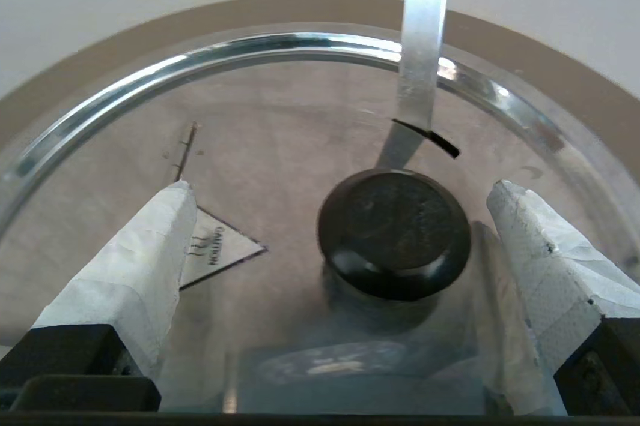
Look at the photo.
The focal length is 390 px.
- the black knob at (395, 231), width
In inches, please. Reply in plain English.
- From the image, the width of the black knob at (395, 231) is estimated at 1.7 in.
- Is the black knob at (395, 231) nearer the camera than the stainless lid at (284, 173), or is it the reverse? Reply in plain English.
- Of the black knob at (395, 231) and the stainless lid at (284, 173), the lower depth value goes to the black knob.
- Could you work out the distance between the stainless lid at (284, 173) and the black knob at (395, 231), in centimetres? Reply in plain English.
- The segment joining the stainless lid at (284, 173) and the black knob at (395, 231) has a length of 5.8 cm.
